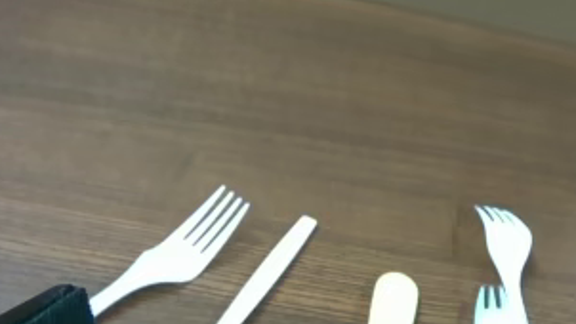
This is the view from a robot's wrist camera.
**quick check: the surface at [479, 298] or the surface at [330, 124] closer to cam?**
surface at [479, 298]

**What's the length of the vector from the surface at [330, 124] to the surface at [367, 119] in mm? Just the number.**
30

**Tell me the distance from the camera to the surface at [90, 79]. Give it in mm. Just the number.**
431

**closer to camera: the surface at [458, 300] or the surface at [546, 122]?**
surface at [458, 300]

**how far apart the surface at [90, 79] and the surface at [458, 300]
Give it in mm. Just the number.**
275

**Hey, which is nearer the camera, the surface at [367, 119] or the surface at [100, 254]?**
surface at [100, 254]

